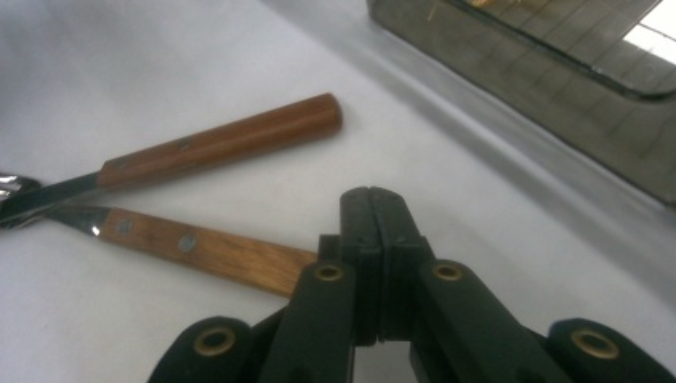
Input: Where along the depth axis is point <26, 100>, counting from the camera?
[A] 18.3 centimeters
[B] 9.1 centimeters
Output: [A] 18.3 centimeters
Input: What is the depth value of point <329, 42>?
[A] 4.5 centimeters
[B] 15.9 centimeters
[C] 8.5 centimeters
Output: [B] 15.9 centimeters
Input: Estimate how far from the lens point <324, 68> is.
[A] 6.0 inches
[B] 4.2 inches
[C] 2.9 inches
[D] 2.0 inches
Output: [A] 6.0 inches
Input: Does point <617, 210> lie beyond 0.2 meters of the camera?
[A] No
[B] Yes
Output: [A] No
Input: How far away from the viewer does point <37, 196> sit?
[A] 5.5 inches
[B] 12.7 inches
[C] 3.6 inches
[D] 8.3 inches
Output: [A] 5.5 inches
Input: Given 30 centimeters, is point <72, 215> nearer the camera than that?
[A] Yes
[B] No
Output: [A] Yes
